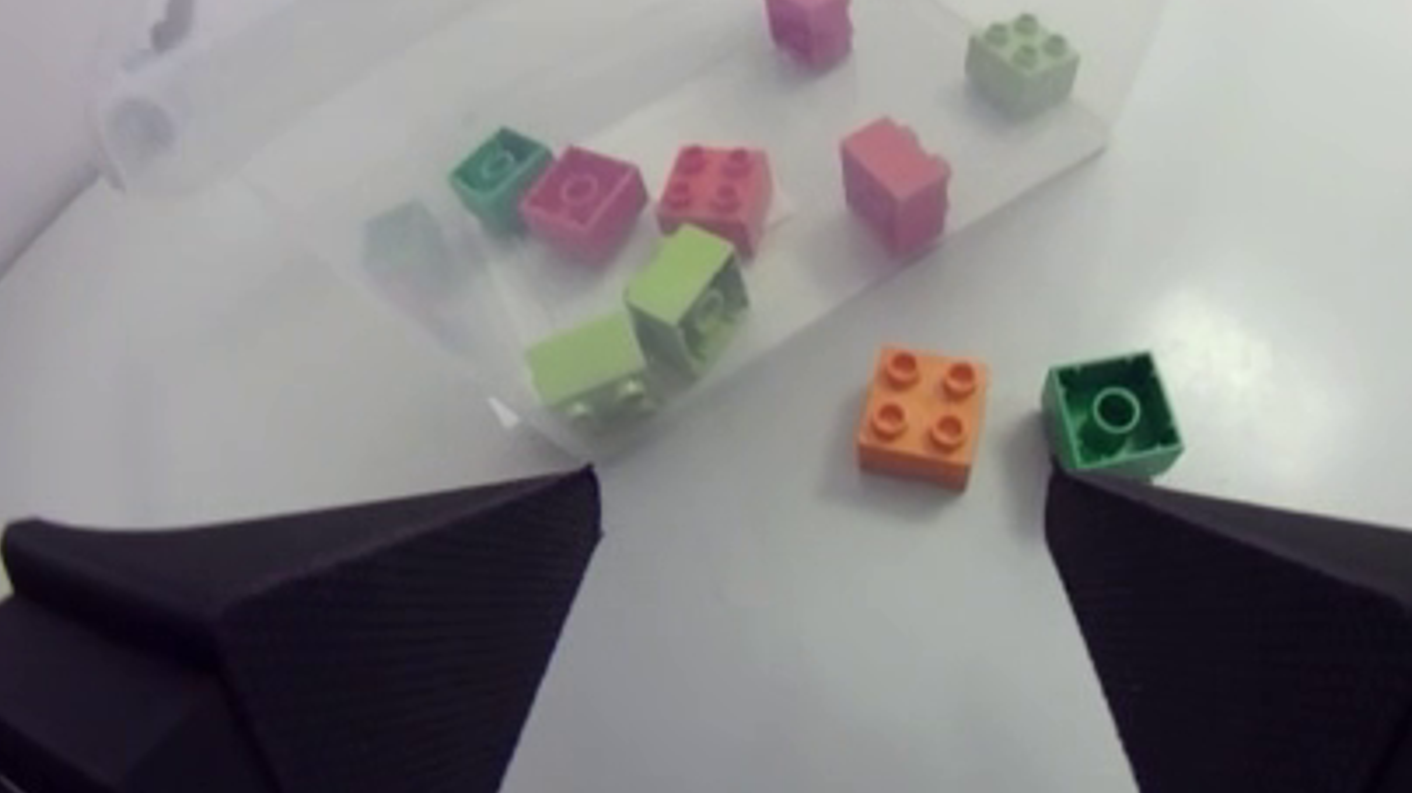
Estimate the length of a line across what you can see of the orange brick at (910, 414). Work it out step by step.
Physical size ~ 3.1 cm
Edge pixels: (866, 405), (979, 428)
Size in the image = sqrt((979 - 866)**2 + (428 - 405)**2) = 115 px
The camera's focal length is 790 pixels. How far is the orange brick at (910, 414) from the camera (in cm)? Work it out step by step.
Distance = focal length * physical size / size in the image = 790 * 3.1 / 115 = 21.3 cm
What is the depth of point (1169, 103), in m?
0.295
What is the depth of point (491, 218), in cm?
13.0
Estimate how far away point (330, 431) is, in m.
0.243
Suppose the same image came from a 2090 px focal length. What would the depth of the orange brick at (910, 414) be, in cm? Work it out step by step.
Distance = focal length * physical size / size in the image = 2090 * 3.1 / 115 = 56.3 cm
